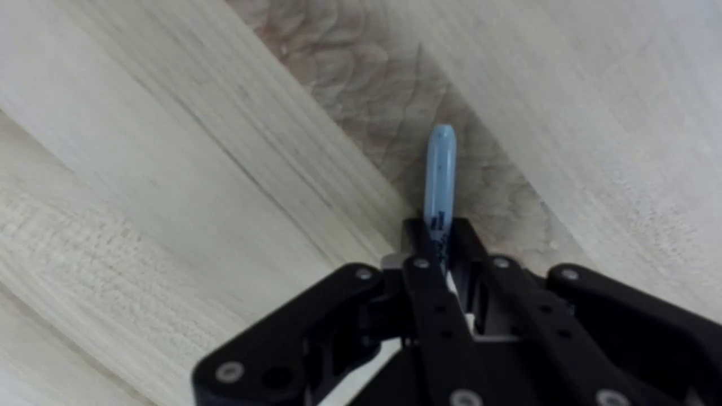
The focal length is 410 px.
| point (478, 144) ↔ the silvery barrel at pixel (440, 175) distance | 0.02 m |
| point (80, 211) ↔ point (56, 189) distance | 0.01 m |
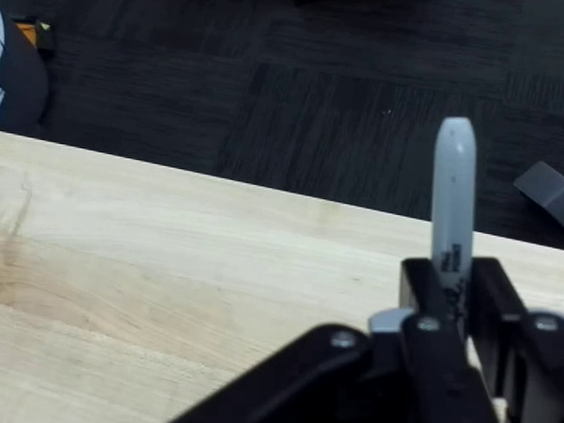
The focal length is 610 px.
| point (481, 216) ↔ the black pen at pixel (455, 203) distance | 1.12 m |
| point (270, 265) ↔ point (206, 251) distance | 0.04 m |
